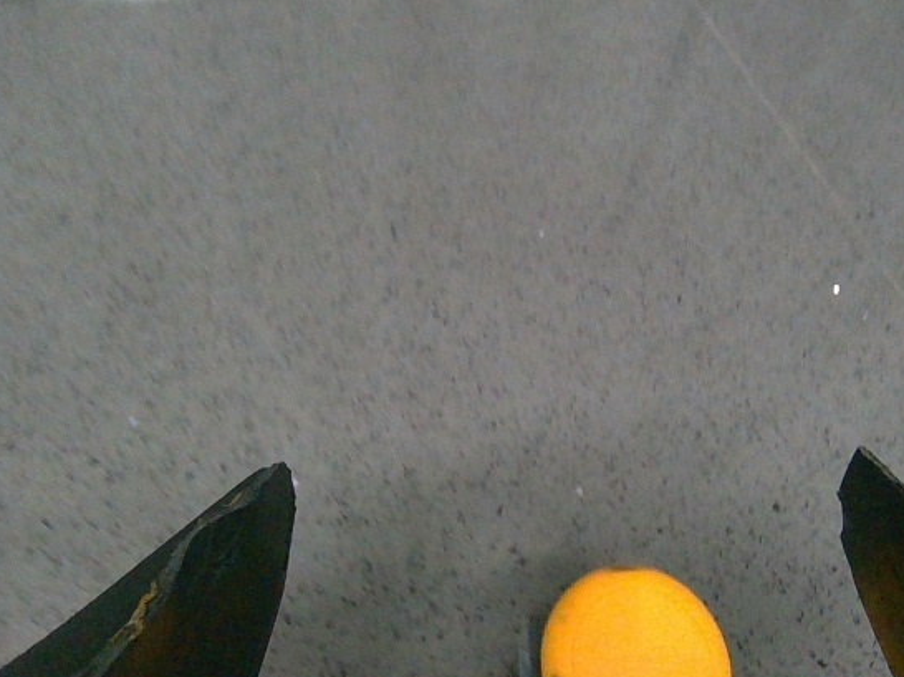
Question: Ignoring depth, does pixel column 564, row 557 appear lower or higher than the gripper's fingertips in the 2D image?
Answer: Pixel column 564, row 557 is lower in the 2D image.

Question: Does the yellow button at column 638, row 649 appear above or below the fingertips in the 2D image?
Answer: The yellow button at column 638, row 649 appears below the fingertips in the 2D image.

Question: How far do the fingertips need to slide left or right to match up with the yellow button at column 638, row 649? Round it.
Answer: Probably 2 cm to the right.

